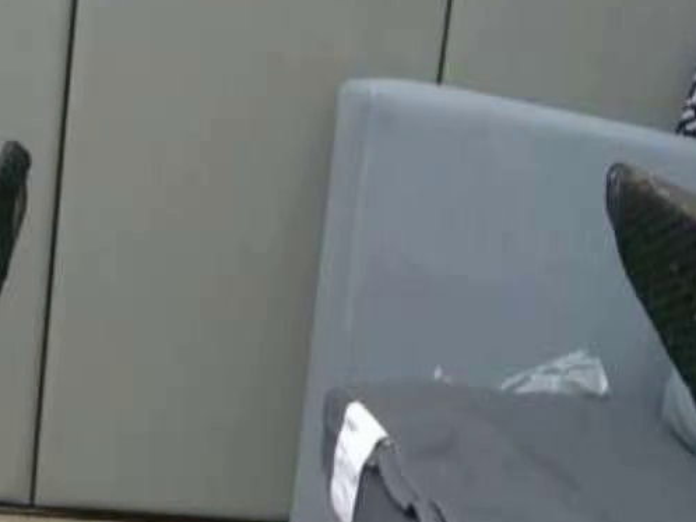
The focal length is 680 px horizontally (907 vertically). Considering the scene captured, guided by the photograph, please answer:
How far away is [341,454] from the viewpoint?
2.363 ft

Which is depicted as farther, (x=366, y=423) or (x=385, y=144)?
(x=385, y=144)

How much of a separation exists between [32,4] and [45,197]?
0.203 m

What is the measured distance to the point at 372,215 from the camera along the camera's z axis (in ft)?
2.913

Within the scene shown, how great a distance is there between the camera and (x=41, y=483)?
0.982 metres

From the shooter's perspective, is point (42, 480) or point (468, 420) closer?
point (468, 420)

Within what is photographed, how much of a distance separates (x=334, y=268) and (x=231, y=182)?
18.4cm

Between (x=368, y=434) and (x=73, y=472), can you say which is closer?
(x=368, y=434)

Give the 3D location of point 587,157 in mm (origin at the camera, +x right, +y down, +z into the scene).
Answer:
(319, -107, 958)

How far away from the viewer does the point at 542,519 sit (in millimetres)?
598

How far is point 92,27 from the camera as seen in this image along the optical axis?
902mm

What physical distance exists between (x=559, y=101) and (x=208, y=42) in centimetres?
56.5

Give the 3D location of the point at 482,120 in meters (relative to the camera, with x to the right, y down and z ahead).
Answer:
(0.174, -0.139, 0.918)

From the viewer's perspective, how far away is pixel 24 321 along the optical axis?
3.081ft

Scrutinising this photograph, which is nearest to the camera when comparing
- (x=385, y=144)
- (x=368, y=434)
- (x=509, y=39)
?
(x=368, y=434)

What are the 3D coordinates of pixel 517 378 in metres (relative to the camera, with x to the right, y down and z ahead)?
(0.221, 0.116, 0.950)

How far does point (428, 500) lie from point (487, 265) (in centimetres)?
40.3

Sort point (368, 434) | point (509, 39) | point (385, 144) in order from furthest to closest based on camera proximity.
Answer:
1. point (509, 39)
2. point (385, 144)
3. point (368, 434)

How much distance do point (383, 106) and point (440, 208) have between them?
0.125 meters

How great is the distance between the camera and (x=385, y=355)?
0.904 m

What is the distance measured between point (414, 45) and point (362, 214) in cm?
26.5

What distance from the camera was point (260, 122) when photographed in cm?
98.9

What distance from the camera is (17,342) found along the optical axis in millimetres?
941
